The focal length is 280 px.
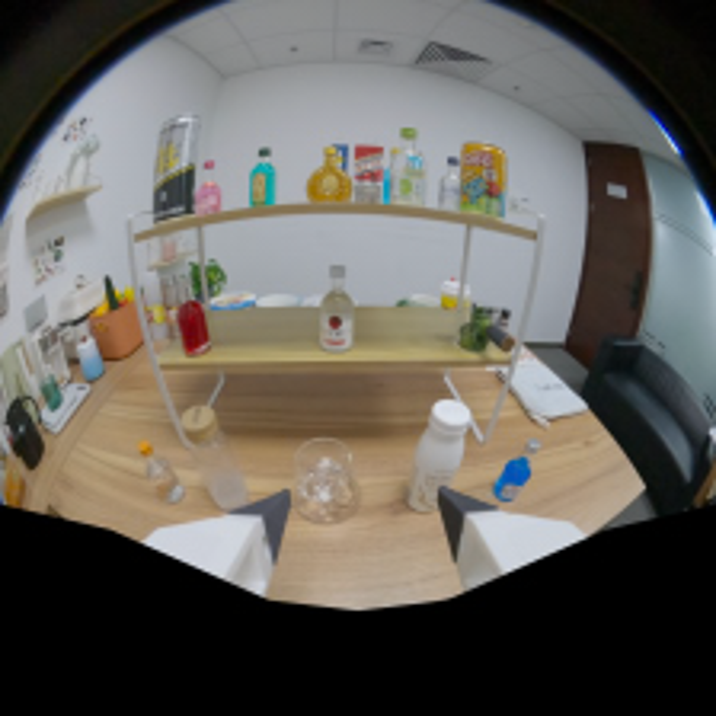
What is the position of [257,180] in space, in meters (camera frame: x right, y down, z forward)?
(-0.139, -0.247, 0.308)

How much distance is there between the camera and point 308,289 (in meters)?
2.10

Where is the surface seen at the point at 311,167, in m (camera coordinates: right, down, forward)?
(-0.336, -1.390, 1.647)

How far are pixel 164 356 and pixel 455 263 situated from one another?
2202mm

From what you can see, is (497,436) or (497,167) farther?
(497,436)

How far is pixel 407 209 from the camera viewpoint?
0.24m

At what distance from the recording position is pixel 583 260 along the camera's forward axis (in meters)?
2.07

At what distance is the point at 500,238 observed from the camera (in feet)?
6.50

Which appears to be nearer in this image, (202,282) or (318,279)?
(202,282)

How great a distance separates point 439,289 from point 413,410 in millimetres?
1908

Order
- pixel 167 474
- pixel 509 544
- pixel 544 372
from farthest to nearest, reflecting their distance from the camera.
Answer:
pixel 544 372, pixel 167 474, pixel 509 544

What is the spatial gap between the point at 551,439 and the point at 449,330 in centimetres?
28.8

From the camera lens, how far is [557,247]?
6.632ft

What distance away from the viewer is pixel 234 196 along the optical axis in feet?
5.52

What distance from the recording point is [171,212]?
0.721ft

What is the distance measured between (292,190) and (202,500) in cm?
203.2

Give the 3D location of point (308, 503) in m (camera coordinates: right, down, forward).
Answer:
(-0.056, 0.163, 0.285)

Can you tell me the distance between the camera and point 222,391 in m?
0.51

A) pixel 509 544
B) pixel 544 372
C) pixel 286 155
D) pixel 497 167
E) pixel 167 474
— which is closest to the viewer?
pixel 509 544

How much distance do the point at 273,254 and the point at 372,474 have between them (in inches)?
77.39

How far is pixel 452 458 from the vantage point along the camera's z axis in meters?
0.25

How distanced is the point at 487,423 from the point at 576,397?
27.1cm

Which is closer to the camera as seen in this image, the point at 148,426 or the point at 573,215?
the point at 148,426
